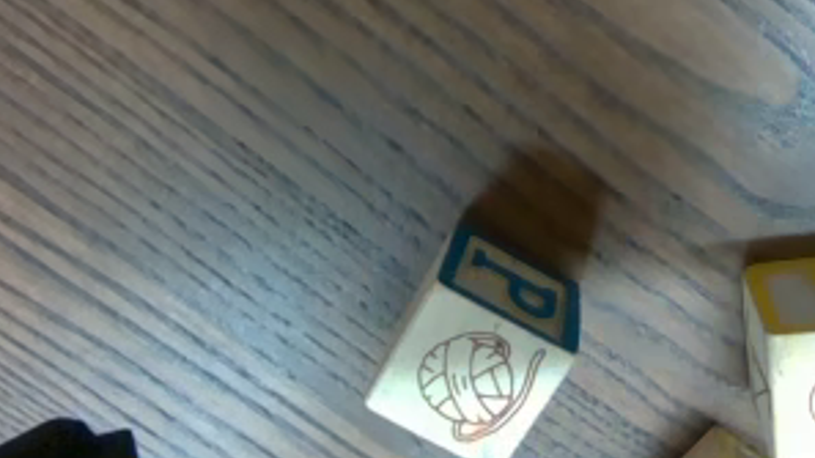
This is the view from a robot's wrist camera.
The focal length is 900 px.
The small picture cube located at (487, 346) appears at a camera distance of 16 cm.
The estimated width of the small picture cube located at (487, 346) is 3 cm.
